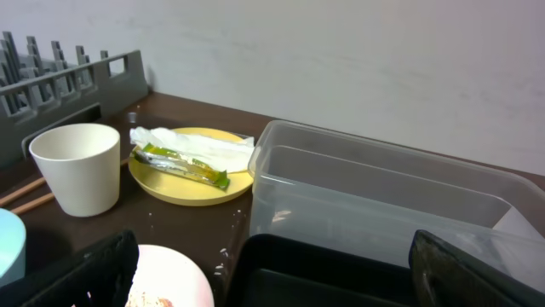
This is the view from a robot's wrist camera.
Answer farther or closer: relative to the camera, which way must the yellow plate at (x=176, y=190) move to reach the light blue bowl at (x=15, y=248)? closer
If the grey dish rack at (x=57, y=93) is the reference, is the light blue bowl at (x=15, y=248) farther from the camera or closer? closer
In the wrist camera image, does the grey dish rack at (x=57, y=93) need to be moved right or left to be at the yellow plate at (x=176, y=190)? right
Are the parallel jaws to the right of the light blue bowl at (x=15, y=248)? (Y/N) Y
